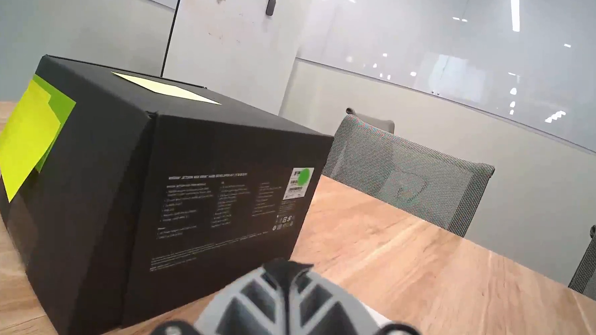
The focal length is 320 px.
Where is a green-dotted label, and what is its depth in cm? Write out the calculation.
Position in the image: (301, 177)
Endpoints: (293, 198), (304, 167)
Size in the image = √((304 - 293)² + (198 - 167)²) = 33 px
Real size ≈ 3.3 cm
Distance = focal length · real size / size in the image = 320 · 3.3 / 33 = 32.0 cm
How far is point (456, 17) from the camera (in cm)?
217.3
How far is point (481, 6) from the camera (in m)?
2.067
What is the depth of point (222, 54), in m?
2.228
